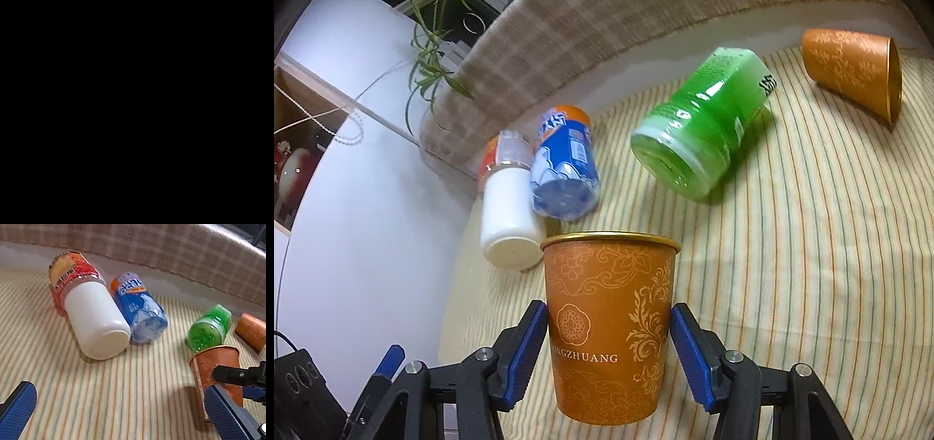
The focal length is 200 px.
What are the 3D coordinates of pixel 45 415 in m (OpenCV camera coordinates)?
(-0.097, 0.095, 0.201)

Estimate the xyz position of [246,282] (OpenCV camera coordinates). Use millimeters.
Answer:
(288, -122, 448)

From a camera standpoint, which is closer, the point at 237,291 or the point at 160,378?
the point at 160,378

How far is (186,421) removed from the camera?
0.248 metres

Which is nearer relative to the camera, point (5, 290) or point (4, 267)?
point (5, 290)

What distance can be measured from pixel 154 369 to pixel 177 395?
5.3cm

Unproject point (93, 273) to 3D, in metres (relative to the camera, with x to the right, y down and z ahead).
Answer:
(-0.060, -0.092, 0.305)

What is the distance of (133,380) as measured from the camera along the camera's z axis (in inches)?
10.87

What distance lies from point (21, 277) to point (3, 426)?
0.393 meters

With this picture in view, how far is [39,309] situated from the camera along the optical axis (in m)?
0.324

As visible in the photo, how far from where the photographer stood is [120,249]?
1.299ft

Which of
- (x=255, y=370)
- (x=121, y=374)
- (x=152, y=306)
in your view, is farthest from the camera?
(x=152, y=306)

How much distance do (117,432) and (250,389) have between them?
0.182 m

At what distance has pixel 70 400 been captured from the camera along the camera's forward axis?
0.740 ft

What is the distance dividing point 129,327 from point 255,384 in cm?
17.7

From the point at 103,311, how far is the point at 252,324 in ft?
1.144

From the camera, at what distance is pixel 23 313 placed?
305 mm

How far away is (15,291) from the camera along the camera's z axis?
340 mm

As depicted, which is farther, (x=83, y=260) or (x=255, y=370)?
(x=83, y=260)

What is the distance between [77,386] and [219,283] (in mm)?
395

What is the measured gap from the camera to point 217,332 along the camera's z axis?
319 mm

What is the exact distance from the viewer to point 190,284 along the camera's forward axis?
1.502 feet

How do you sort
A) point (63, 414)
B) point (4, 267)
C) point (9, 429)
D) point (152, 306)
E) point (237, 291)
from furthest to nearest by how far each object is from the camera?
point (237, 291) → point (4, 267) → point (152, 306) → point (63, 414) → point (9, 429)
